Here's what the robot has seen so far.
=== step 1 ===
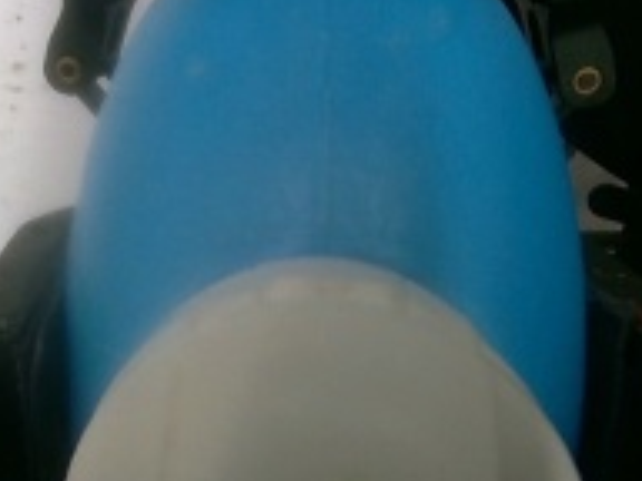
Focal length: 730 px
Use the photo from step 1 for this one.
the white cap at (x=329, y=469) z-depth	5 cm
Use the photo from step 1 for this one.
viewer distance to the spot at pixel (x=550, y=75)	14 cm
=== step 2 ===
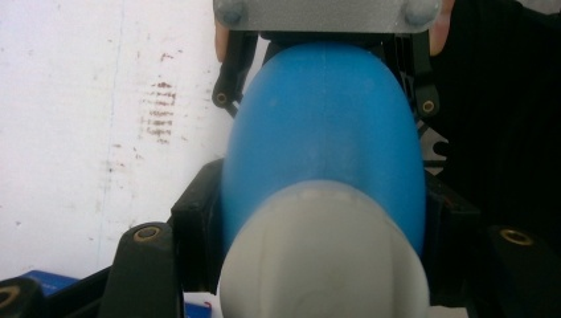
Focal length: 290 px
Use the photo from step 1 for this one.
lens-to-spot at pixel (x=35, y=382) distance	7 cm
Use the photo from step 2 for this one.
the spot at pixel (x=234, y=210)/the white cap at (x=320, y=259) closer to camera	the white cap at (x=320, y=259)
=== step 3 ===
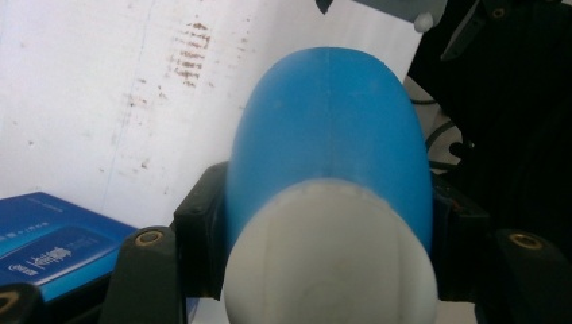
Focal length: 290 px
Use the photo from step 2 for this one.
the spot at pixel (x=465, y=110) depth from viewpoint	42 cm
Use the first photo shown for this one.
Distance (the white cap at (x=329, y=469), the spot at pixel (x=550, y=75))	11 cm
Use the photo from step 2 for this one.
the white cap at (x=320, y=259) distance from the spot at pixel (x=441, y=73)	45 cm
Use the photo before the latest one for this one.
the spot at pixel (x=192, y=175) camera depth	35 cm
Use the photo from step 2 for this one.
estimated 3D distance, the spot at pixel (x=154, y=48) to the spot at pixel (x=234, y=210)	33 cm
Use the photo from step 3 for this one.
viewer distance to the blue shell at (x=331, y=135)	6 cm
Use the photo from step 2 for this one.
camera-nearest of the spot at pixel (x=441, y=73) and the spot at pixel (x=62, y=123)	the spot at pixel (x=62, y=123)
